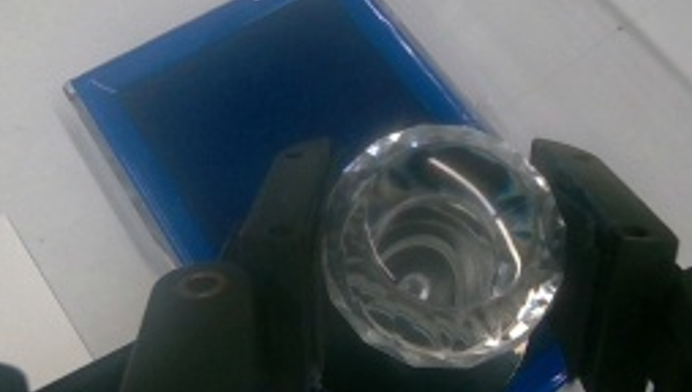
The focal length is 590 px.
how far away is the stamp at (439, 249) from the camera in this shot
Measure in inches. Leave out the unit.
3.5
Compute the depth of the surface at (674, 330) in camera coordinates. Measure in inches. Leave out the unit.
2.7
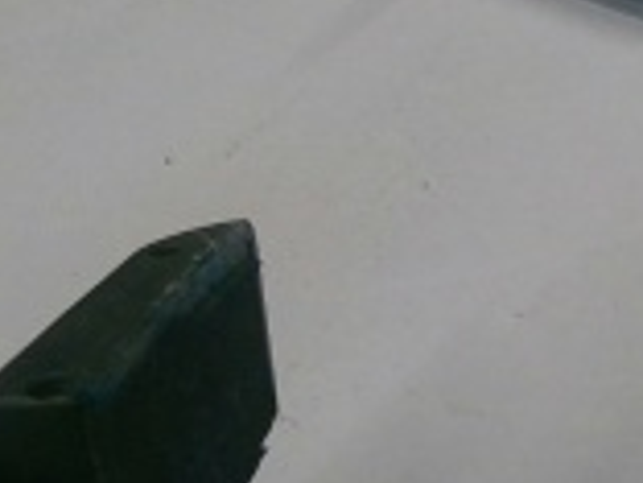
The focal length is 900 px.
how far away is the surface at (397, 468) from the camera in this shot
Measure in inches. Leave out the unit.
6.3
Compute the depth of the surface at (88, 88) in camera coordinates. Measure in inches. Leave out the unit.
11.0
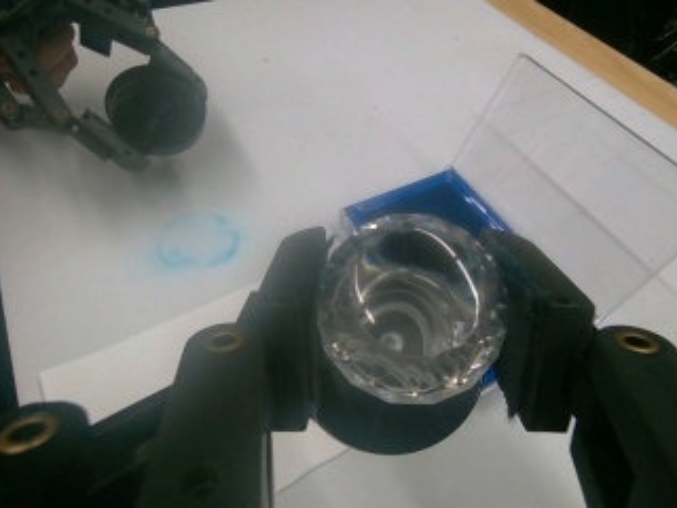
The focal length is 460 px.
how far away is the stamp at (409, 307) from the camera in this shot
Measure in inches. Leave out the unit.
3.5
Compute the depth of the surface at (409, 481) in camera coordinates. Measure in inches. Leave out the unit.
8.1
